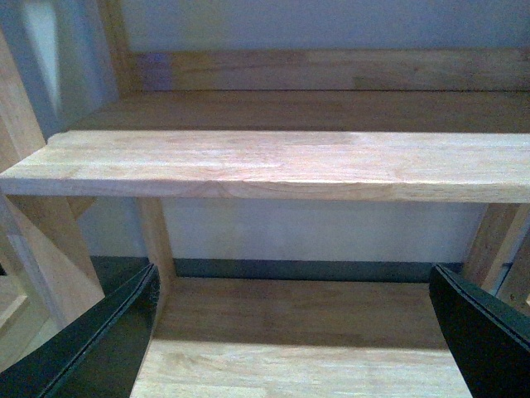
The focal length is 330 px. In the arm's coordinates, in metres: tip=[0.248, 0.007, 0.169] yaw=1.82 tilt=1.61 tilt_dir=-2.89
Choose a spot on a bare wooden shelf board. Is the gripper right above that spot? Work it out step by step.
Bare wooden shelf board: pixel (273, 162)
Going straight down, the gripper lands at: (290, 374)
Gap right in the picture ~ -0.003 m
Gap up in the picture ~ 0.181 m
Picture right, in the arm's axes = (cos(yaw), sin(yaw)) = (cos(1.82), sin(1.82)) = (-0.247, 0.969)
Picture up, in the arm's axes = (-sin(yaw), cos(yaw)) = (-0.969, -0.247)
Move = gap right * picture right + gap up * picture up = -0.003 * (-0.247, 0.969) + 0.181 * (-0.969, -0.247) = (-0.175, -0.048) m
Target = tip + move = (0.248, 0.007) + (-0.175, -0.048) = (0.073, -0.041) m
Length of the move = sqrt((-0.175)**2 + (-0.048)**2) = 0.181 m
Lined up (within 0.02 m)? 0.181 >= 0.02, so no
